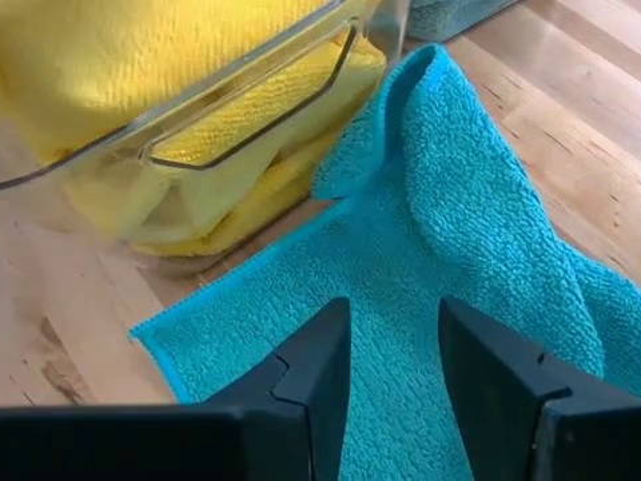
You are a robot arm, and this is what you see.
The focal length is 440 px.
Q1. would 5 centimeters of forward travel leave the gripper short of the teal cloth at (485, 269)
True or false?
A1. True

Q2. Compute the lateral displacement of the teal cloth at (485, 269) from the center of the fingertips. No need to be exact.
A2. Right 4 centimeters

